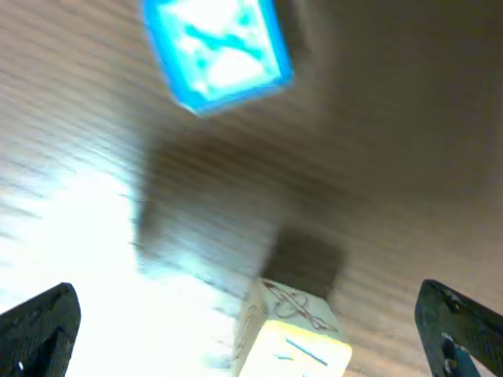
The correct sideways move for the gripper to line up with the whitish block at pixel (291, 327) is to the right.
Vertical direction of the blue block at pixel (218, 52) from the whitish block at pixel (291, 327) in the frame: up
